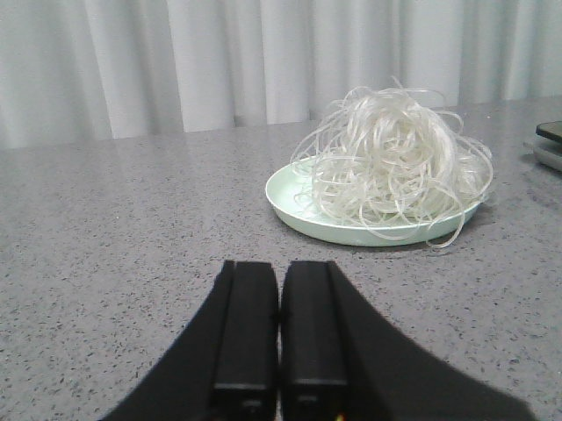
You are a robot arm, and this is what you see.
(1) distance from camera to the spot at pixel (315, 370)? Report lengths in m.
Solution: 0.078 metres
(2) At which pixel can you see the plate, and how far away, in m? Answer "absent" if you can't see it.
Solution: (285, 197), 0.400 metres
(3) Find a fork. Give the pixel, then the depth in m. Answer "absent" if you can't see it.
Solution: absent
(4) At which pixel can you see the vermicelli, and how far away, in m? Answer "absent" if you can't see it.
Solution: (391, 158), 0.322 metres
